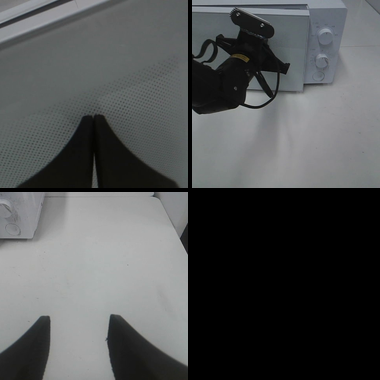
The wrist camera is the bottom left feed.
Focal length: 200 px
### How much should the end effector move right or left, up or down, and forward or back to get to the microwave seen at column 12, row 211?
Left 14.3 cm, up 5.5 cm and forward 37.7 cm.

